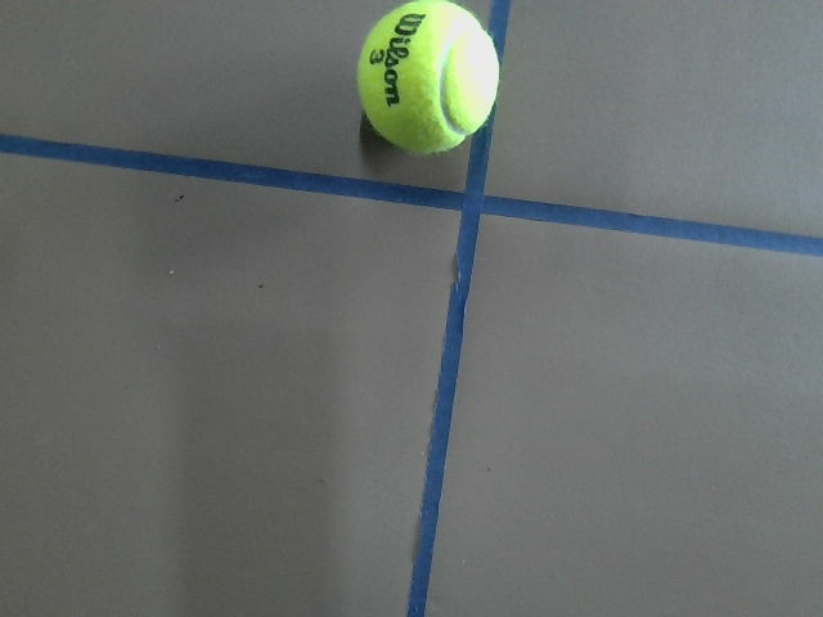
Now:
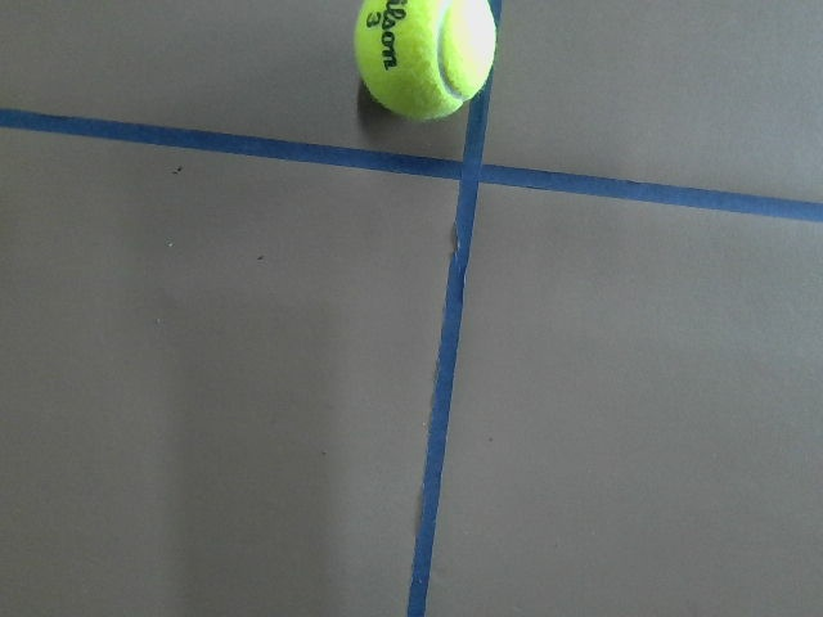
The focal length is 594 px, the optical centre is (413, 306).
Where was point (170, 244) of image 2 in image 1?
[171, 272]
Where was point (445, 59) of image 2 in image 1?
[447, 98]
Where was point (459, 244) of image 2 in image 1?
[460, 275]
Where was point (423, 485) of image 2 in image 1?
[421, 514]
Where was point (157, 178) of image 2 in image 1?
[159, 205]
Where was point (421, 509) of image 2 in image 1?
[419, 538]
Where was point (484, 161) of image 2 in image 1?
[485, 192]
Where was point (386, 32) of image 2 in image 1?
[389, 70]
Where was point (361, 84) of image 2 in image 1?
[364, 117]
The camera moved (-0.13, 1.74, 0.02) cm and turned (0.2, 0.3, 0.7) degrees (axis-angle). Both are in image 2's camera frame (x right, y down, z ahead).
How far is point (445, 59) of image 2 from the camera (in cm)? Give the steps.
Match in image 1: (447, 98)
Lens distortion: small
Without the rotation = (447, 98) rotated by (-0.2, -0.3, -0.7) degrees = (441, 100)
Disparity in y = 100 - 59 = 41 px
Pixels from centre = 100 - 306 = -206 px
Depth = (focal length * move down - pixels from centre * move ahead) / disparity = (594 * 1.74 - (-206) * 0.02) / 41 = (1033.56 - (-4.12)) / 41 = 1037.68 / 41 = 25.3 cm
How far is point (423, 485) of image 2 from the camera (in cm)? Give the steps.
Match in image 1: (421, 514)
Lens distortion: small
Without the rotation = (421, 514) rotated by (-0.2, -0.3, -0.7) degrees = (420, 516)
Disparity in y = 516 - 485 = 31 px
Pixels from centre = 516 - 306 = 210 px
Depth = (focal length * move down - pixels from centre * move ahead) / disparity = (594 * 1.74 - 210 * 0.02) / 31 = (1033.56 - 4.2) / 31 = 1029.36 / 31 = 33.2 cm
